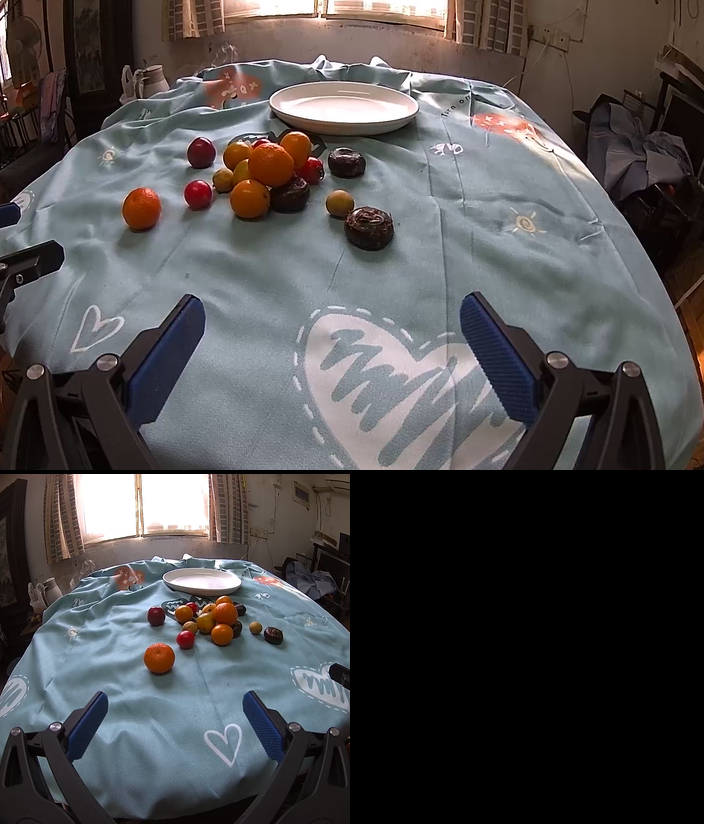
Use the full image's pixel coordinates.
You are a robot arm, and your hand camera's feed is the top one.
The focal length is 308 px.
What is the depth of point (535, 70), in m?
1.031
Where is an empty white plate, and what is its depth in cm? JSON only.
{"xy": [344, 107], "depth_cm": 54.1}
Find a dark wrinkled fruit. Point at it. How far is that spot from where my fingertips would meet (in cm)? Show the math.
Where the fingertips would meet: at (336, 293), depth: about 12.9 cm
Dark wrinkled fruit: at (369, 228), depth: about 26.0 cm
Forward = object depth - fingertip depth = 26.0 - 12.9 = 13.1 cm
Right of the fingertips: about 2.9 cm
Down from the fingertips: about -1.9 cm
Distance = sqrt(forward^2 + right^2 + down^2) = sqrt(13.1^2 + 2.9^2 + (-1.9)^2) = 13.6 cm
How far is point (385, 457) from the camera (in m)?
0.112
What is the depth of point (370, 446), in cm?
11.9
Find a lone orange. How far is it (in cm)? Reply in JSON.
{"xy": [141, 209], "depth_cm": 26.3}
